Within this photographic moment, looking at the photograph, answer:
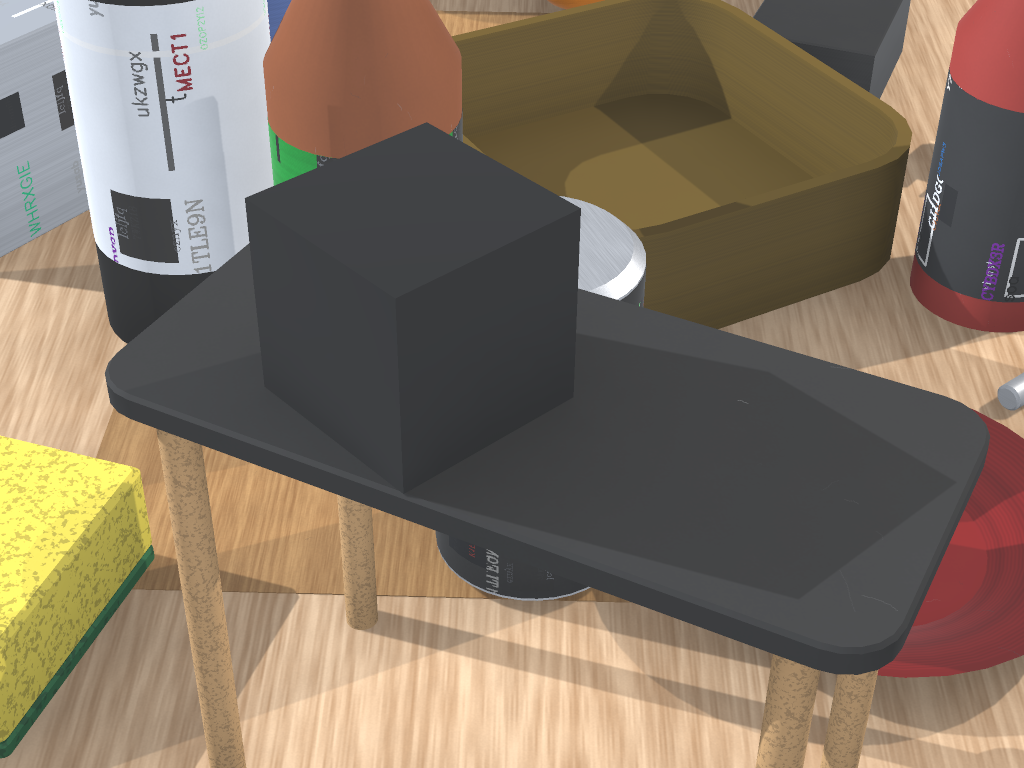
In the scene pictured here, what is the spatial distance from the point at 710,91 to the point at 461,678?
397mm

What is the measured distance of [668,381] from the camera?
0.399m

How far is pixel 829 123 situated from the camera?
740mm

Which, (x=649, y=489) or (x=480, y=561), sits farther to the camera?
(x=480, y=561)

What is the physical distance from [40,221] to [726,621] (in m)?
0.471

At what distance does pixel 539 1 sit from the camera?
92.2 cm

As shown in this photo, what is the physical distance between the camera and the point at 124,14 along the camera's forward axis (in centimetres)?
56.2

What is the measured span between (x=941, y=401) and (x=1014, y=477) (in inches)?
7.93

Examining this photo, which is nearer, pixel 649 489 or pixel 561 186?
pixel 649 489

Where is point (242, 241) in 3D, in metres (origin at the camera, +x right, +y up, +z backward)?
(-0.103, 0.055, -0.629)

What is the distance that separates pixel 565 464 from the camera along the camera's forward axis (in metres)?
0.374

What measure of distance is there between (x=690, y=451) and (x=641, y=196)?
0.384 m

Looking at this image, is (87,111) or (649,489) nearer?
(649,489)

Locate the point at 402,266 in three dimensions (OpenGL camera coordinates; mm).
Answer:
(-23, 25, -342)

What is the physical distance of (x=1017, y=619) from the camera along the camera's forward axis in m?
0.523

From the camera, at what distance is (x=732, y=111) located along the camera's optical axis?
80.5cm

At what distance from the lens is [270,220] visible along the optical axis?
0.359 m

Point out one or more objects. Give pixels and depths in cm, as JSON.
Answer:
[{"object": "block", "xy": [415, 300], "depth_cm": 33.8}]
